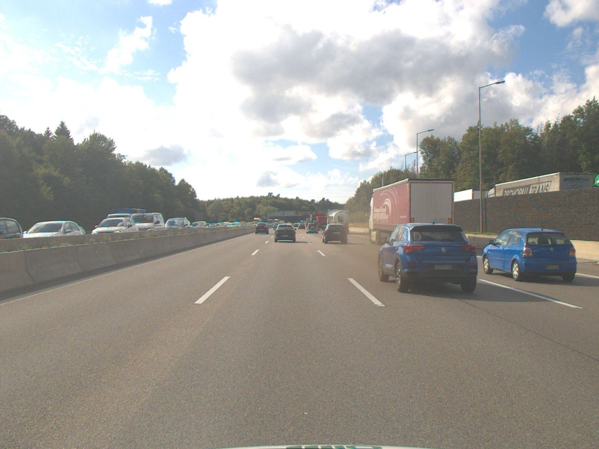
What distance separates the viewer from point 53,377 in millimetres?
5969

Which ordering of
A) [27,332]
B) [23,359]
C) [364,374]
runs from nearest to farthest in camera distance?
[364,374]
[23,359]
[27,332]

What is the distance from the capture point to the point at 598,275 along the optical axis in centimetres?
1821

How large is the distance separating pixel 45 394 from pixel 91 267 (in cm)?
1347

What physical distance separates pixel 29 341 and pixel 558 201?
3586cm

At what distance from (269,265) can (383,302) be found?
10.8 meters

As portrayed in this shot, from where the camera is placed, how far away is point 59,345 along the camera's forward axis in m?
7.52

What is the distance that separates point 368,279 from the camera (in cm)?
1671

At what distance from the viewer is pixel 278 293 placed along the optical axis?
1325 cm

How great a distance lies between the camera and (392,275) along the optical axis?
15.0 m

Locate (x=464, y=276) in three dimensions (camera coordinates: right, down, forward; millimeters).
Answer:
(3304, 994, 12072)

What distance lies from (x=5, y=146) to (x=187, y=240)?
167ft

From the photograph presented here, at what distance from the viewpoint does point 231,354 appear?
7.07 meters

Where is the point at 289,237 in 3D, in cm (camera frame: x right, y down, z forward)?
(-76, 97, 4802)

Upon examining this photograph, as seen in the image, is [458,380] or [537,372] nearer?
[458,380]

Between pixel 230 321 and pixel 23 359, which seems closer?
pixel 23 359

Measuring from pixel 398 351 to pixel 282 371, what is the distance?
5.45ft

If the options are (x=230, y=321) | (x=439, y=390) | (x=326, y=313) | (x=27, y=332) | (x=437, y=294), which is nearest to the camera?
(x=439, y=390)

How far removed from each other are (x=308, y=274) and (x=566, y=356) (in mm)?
11605

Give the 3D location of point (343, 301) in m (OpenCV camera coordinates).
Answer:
(0.87, 1.46, 12.07)

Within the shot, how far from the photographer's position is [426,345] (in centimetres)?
767

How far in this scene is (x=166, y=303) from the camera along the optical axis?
11.6 metres

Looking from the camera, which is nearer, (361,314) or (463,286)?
(361,314)
